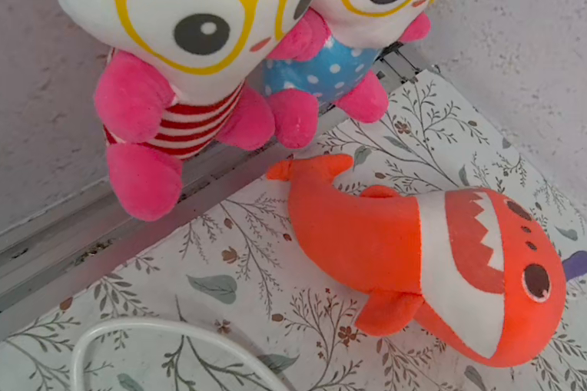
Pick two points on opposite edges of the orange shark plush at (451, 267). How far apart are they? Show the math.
Actual size ≈ 18.1 cm
Opposite edges: (292, 226), (564, 297)
Size in pixels = √((564 - 292)² + (297 - 226)²) = 281 px
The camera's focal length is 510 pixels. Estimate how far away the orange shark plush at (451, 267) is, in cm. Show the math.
Distance = focal length × actual size / size in pixels = 510 × 18.1 / 281 = 32.9 cm
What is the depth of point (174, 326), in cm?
30.8
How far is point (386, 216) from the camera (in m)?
0.329
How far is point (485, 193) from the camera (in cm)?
34.5
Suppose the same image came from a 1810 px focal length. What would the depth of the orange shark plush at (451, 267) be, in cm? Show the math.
Distance = focal length × actual size / size in pixels = 1810 × 18.1 / 281 = 116.6 cm
